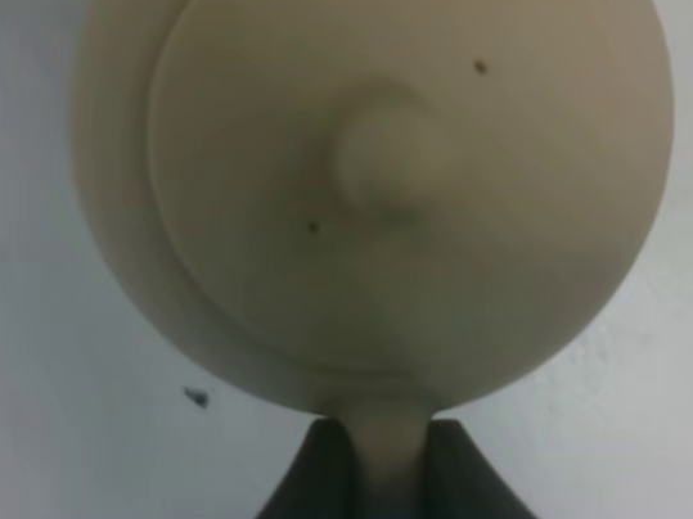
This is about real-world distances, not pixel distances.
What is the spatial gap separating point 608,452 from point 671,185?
8.4 centimetres

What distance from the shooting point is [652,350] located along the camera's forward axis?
0.227 meters

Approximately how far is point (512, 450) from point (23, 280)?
0.146m

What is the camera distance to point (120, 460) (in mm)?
224

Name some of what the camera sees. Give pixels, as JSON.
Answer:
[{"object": "knobbed lid", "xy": [388, 165]}]

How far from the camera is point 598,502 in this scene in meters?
0.243

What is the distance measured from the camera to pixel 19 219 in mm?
195

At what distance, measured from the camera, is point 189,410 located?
21.8cm

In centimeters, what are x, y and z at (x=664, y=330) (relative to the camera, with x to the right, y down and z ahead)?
(9.2, 2.1, 22.5)

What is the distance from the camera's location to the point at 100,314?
20.5 centimetres

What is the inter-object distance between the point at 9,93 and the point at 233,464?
11.6 centimetres

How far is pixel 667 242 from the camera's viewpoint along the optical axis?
215 mm

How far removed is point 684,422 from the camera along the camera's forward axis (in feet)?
0.771

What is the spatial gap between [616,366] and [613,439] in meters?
0.025

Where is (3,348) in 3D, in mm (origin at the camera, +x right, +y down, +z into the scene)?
(-89, 23, 208)
